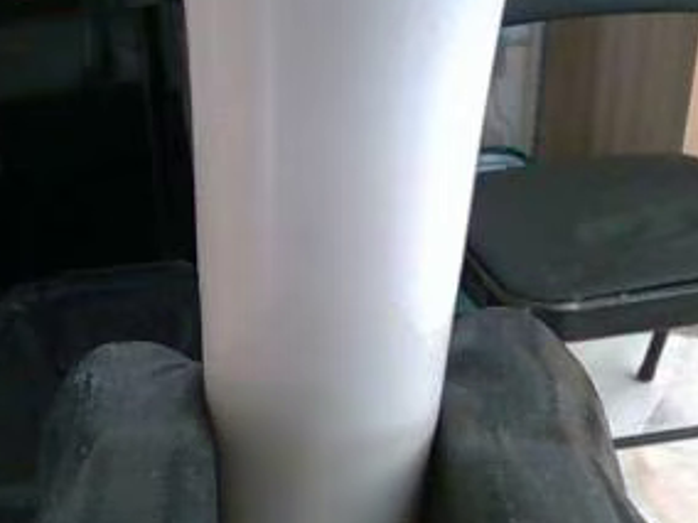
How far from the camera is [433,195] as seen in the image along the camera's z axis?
73 millimetres

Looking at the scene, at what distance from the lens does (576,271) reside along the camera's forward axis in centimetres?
101.1

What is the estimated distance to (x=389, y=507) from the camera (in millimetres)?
84

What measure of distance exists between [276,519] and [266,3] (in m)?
0.042

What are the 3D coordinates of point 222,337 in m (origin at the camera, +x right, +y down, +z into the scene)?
(-0.010, 0.006, 0.079)

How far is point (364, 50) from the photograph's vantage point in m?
0.065

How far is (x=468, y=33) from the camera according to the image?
0.068 metres

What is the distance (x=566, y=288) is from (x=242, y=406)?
92.8 centimetres

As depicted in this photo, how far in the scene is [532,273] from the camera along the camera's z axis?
1.009 metres

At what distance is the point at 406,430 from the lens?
81 mm

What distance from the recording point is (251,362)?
0.253 feet

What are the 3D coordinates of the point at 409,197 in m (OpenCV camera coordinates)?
(0.004, -0.004, 0.071)

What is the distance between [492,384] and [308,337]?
0.84 inches

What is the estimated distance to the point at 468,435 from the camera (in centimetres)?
8.2

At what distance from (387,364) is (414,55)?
2.3cm

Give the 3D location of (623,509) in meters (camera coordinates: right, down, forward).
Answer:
(0.019, 0.018, 0.072)
